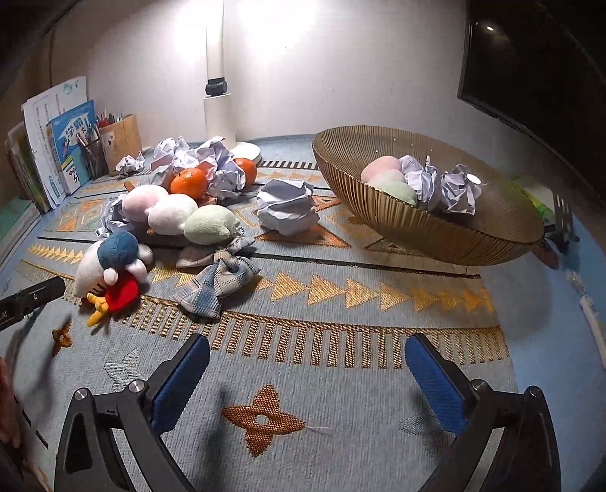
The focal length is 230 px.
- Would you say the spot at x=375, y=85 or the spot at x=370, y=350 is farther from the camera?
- the spot at x=375, y=85
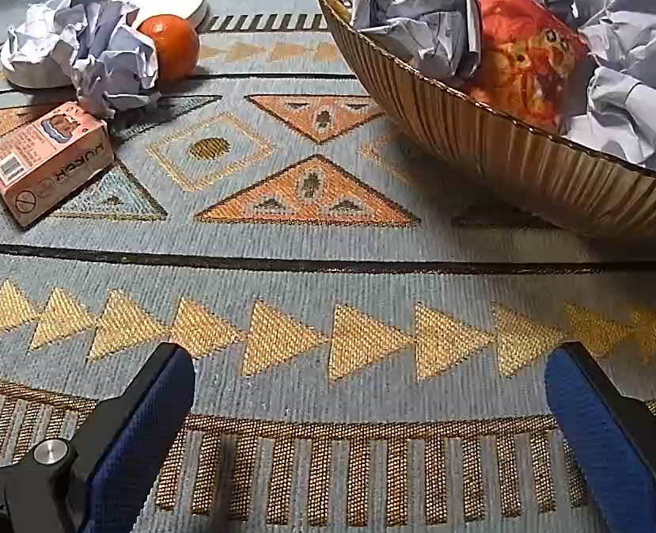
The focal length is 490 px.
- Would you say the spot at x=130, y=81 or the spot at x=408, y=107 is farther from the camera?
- the spot at x=130, y=81
